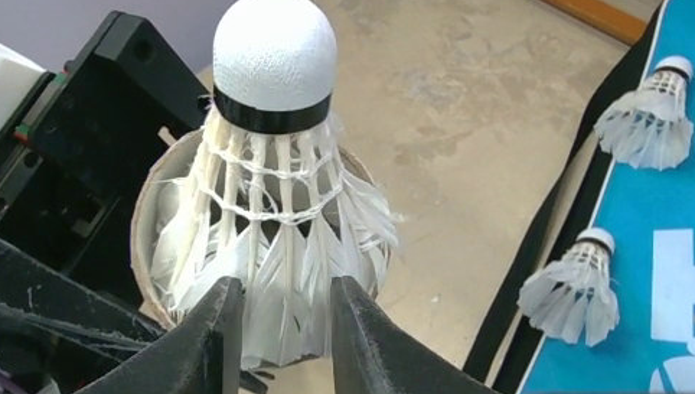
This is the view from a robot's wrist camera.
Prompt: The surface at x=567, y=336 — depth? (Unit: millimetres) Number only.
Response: 452

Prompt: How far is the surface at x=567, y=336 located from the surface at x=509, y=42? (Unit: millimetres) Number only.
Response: 309

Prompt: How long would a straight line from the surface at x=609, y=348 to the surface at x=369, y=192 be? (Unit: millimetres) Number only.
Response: 359

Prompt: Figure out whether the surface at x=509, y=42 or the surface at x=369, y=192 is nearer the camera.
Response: surface at x=369, y=192

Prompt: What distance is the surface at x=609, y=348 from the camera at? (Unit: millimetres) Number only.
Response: 448

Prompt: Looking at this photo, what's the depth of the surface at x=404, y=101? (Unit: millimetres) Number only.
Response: 631

